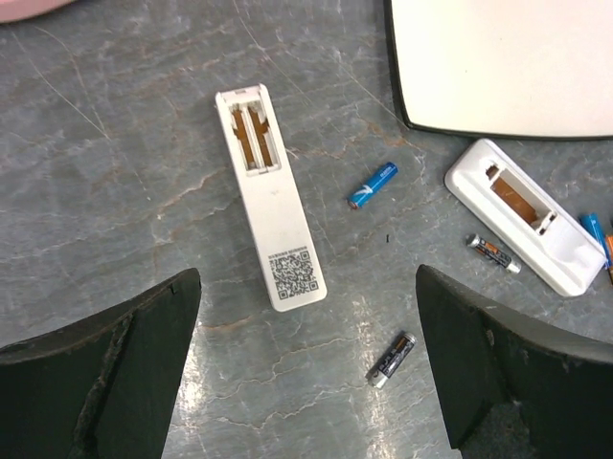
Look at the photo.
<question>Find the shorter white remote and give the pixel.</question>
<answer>x=527, y=215</answer>
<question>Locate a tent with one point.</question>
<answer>I don't see the tent anywhere in the frame.</answer>
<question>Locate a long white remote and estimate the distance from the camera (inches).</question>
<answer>x=268, y=196, 9.4 in</answer>
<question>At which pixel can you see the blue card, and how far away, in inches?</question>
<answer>I can't spot any blue card.</answer>
